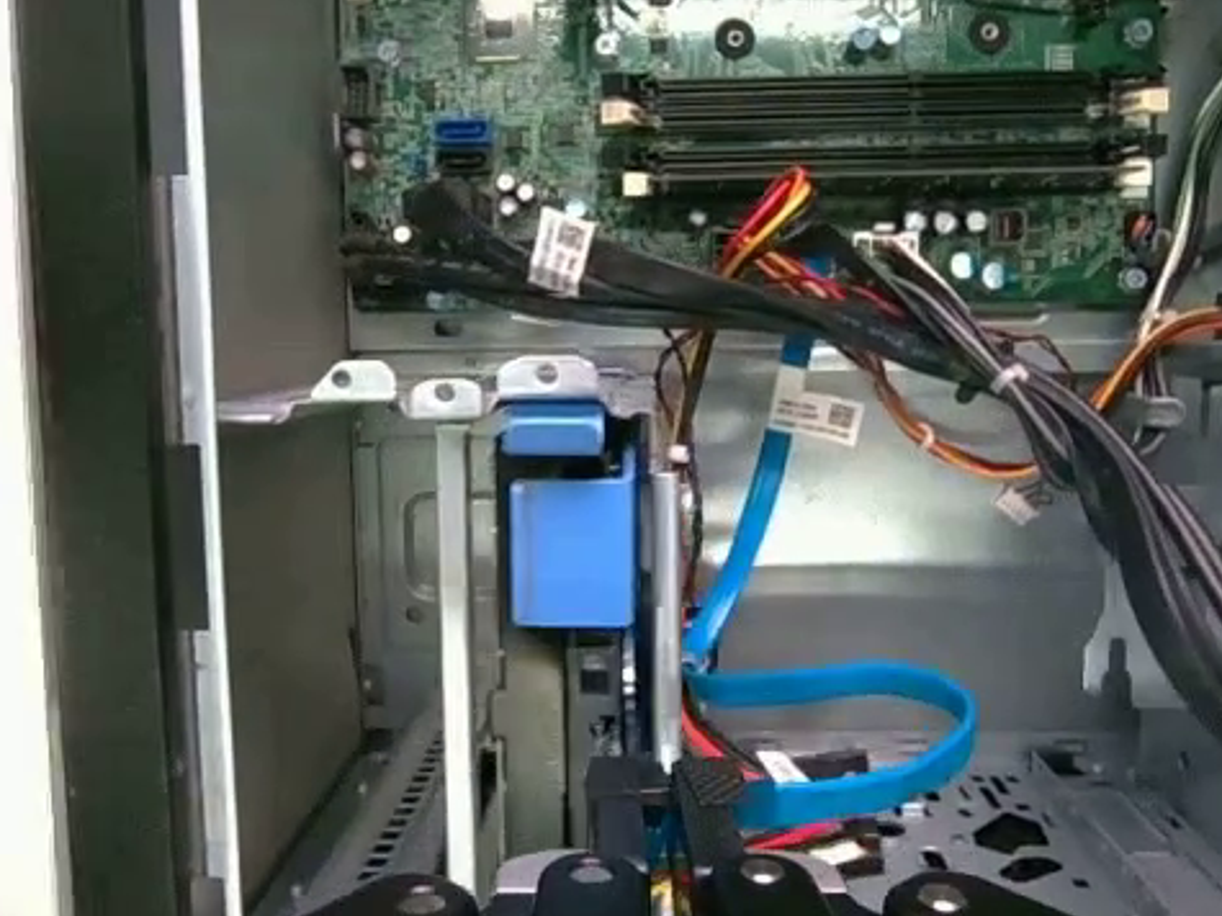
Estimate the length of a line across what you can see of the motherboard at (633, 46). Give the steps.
True span ≈ 24.4 cm
Endpoints: (343, 46), (1161, 46)
Span in the image = 1161 - 343 = 818 px
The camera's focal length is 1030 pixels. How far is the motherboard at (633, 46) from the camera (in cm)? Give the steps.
Distance from the camera = focal length * true span / span in the image = 1030 * 24.4 / 818 = 30.7 cm
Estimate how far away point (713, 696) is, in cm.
24.3
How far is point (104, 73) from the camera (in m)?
0.160
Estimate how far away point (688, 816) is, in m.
0.141
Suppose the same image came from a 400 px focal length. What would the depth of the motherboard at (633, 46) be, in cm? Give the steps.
Distance from the camera = focal length * true span / span in the image = 400 * 24.4 / 818 = 11.9 cm
